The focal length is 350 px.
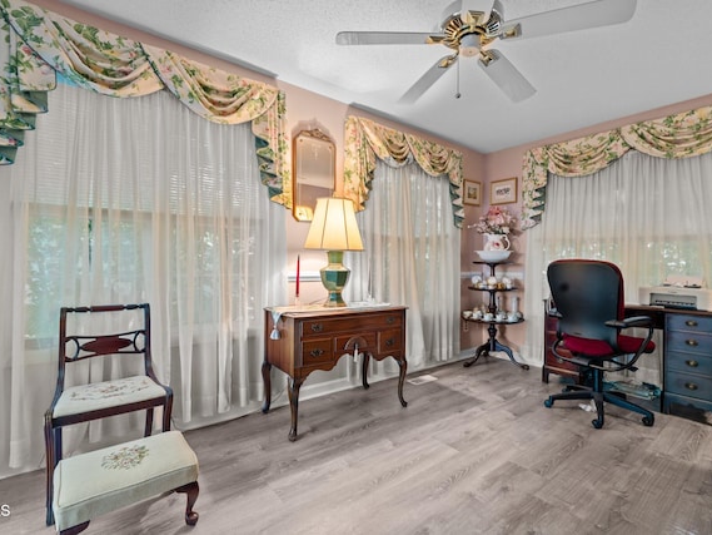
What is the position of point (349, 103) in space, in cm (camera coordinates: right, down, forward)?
(-5, -140, 300)

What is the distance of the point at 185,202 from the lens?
7.39 ft

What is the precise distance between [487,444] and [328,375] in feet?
4.46

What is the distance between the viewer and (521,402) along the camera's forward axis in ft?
8.83

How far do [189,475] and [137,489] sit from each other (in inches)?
6.6

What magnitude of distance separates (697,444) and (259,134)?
11.2ft

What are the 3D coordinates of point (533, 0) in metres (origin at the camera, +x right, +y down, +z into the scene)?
(0.89, -1.34, 1.72)

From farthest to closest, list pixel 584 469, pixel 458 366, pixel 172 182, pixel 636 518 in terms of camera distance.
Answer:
pixel 458 366 > pixel 172 182 > pixel 584 469 > pixel 636 518

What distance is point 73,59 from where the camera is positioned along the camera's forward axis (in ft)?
6.08

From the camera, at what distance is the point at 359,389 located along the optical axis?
9.92 ft

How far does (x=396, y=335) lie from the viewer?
8.52 feet

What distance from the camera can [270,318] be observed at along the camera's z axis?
2.48m

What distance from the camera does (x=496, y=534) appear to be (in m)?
1.39

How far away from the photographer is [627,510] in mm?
1508

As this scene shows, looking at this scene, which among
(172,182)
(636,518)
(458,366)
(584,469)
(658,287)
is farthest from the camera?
(458,366)

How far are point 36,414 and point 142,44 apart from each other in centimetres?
209

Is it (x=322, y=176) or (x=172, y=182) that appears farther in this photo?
(x=322, y=176)

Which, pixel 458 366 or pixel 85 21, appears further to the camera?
pixel 458 366

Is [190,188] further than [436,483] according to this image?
Yes

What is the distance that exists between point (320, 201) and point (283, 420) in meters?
1.55

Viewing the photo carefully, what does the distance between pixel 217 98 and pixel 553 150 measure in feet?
10.3

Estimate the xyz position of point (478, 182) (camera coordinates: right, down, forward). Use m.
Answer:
(1.48, -1.02, 4.16)

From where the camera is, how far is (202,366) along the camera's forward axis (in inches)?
91.5
